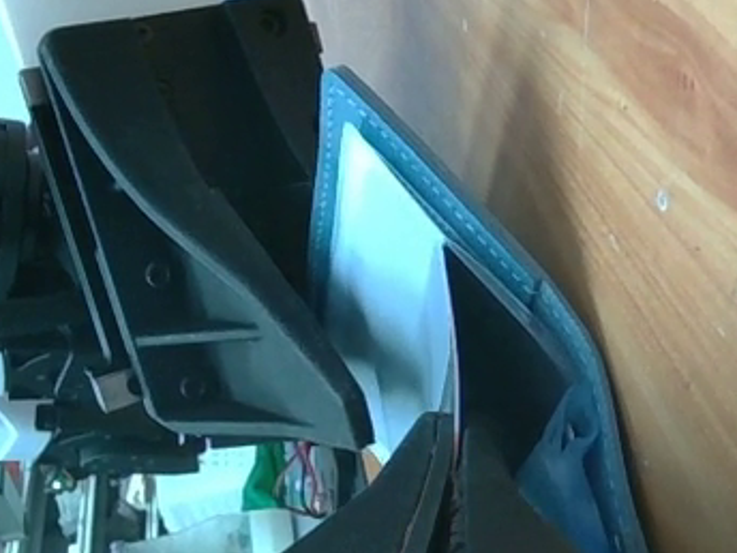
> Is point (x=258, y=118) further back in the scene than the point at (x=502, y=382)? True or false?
True.
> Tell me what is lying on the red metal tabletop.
The surface is brown wood, not red metal; a blue stitched item is on it.
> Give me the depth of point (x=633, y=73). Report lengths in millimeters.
124 mm.
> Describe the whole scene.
A blue item with stitched edges, resembling an open wallet or pouch, is on a wooden surface, with dark gripper fingers reaching into it from the bottom of the view. A large black mechanical part, apparently another gripper, is beside it on the left. Assorted clutter, including something green, is visible in the background at the lower left.
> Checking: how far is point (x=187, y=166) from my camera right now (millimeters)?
215 mm.
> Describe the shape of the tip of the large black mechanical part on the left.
Tapered, like a wedge
